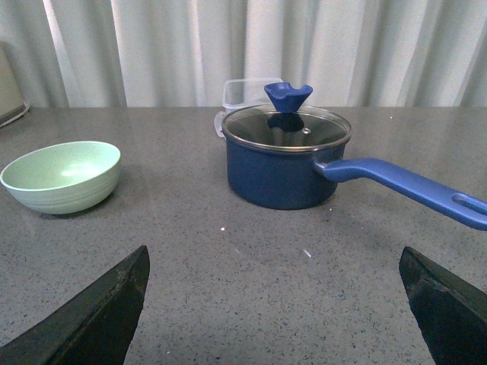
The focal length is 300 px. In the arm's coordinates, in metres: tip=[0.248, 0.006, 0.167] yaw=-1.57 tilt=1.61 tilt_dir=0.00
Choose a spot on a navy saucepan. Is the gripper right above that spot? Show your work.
Navy saucepan: pixel (285, 163)
Where the gripper would land: below the picture
Gap right in the picture ≈ 0.037 m
Gap up in the picture ≈ 0.237 m
Picture right, in the arm's axes = (cos(yaw), sin(yaw)) = (cos(-1.57), sin(-1.57)) = (0.001, -1.000)
Picture up, in the arm's axes = (-sin(yaw), cos(yaw)) = (1.000, 0.001)
Move = gap right × picture right + gap up × picture up = 0.037 × (0.001, -1.000) + 0.237 × (1.000, 0.001) = (0.237, -0.037) m
Target = tip + move = (0.248, 0.006) + (0.237, -0.037) = (0.485, -0.031) m
Length of the move = √(0.237² + (-0.037)²) = 0.240 m
Lined up (within 0.02 m)? 0.240 ≥ 0.02, so no
